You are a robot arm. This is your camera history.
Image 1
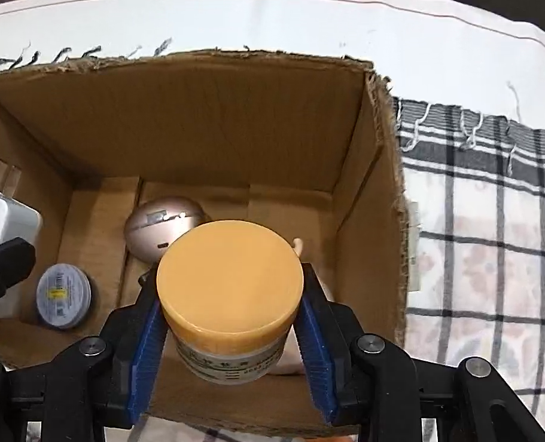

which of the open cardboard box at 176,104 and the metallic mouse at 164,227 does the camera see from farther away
The metallic mouse is the farther one.
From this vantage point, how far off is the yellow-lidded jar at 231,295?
Somewhere near 0.096m.
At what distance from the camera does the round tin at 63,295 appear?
Somewhere near 0.234m.
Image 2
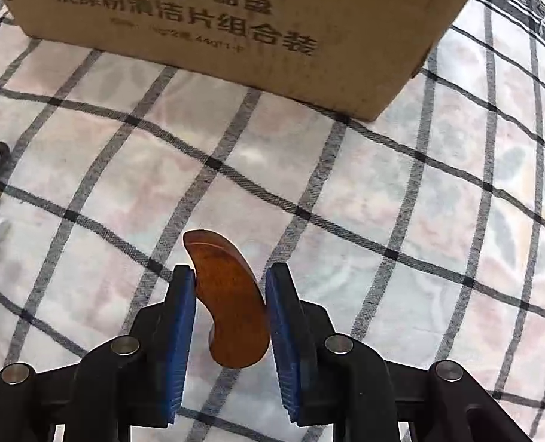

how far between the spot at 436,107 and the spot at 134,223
Around 0.189m.
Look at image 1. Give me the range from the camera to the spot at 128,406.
Close to 0.066m.
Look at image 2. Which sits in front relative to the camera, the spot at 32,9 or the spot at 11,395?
I'd say the spot at 11,395.
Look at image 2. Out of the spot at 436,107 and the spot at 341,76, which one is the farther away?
The spot at 436,107 is farther.
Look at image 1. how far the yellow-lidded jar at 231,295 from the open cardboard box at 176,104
0.128m or so.
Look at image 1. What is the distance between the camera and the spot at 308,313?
It's 0.097m away.
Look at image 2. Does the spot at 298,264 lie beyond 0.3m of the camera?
no
